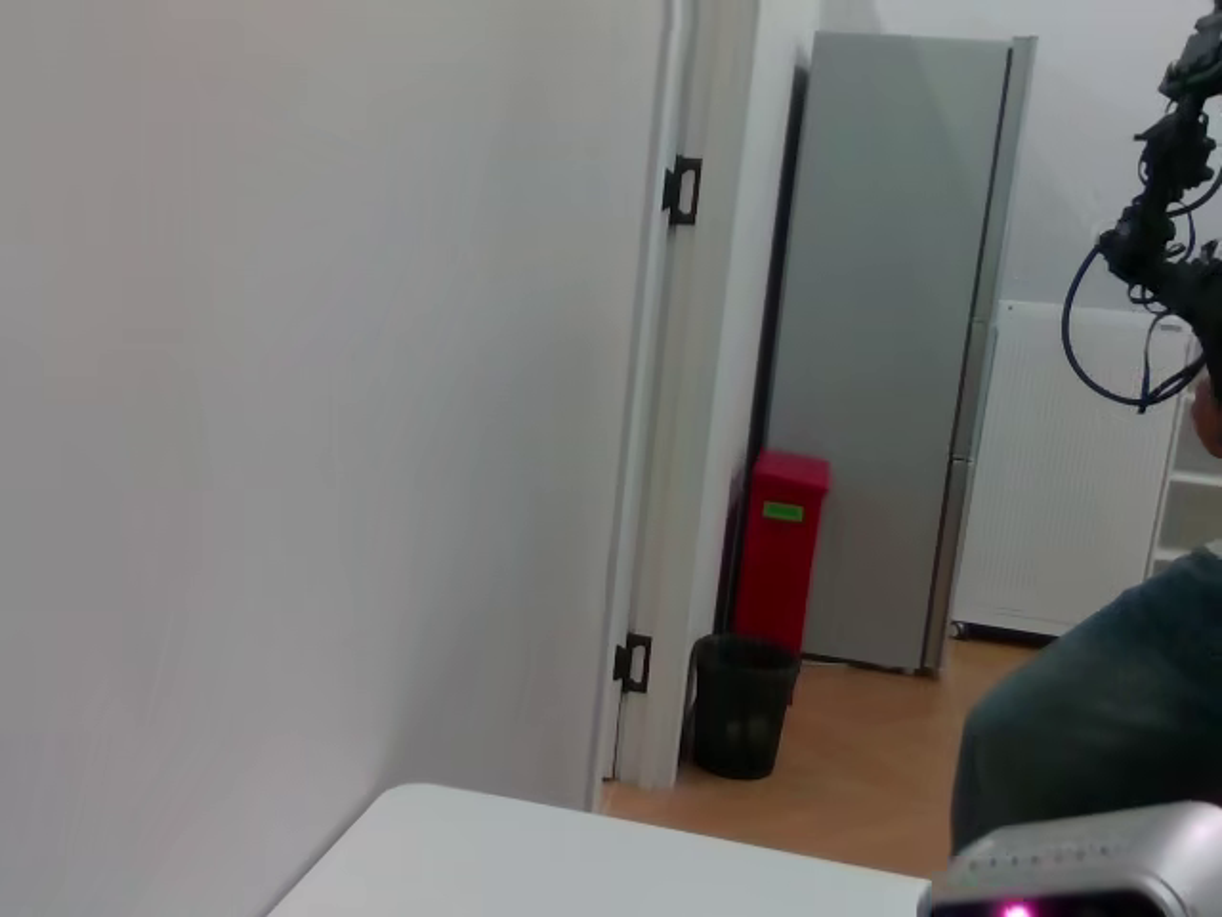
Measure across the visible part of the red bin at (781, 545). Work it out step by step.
Physical size ≈ 18.5 cm
Edges: (740, 545), (814, 558)
Apparent size = sqrt((814 - 740)^2 + (558 - 545)^2) = 75 px
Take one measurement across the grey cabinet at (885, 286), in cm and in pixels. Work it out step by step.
Physical size ≈ 172.0 cm
Edges: (835, 660), (919, 37)
Apparent size = sqrt((919 - 835)^2 + (660 - 37)^2) = 629 px
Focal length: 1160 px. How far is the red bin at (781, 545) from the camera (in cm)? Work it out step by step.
Distance = focal length * physical size / apparent size = 1160 * 18.5 / 75 = 286.1 cm
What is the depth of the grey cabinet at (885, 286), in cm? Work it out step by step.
Distance = focal length * physical size / apparent size = 1160 * 172.0 / 629 = 317.2 cm
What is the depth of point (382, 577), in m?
0.74
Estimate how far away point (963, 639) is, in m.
3.67
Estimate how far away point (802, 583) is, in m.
2.93
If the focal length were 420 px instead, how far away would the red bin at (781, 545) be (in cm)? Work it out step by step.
Distance = focal length * physical size / apparent size = 420 * 18.5 / 75 = 103.6 cm
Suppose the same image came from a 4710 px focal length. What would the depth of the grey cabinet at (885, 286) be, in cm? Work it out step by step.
Distance = focal length * physical size / apparent size = 4710 * 172.0 / 629 = 1287.9 cm
